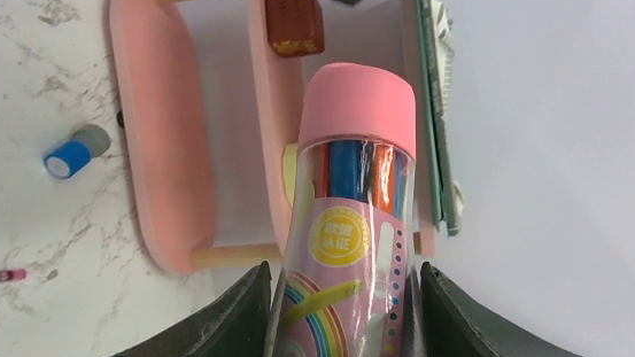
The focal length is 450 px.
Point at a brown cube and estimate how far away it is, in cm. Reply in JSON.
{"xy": [295, 29], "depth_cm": 50.0}
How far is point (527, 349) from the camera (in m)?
0.079
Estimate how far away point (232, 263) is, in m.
0.613
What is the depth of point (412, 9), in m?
0.430
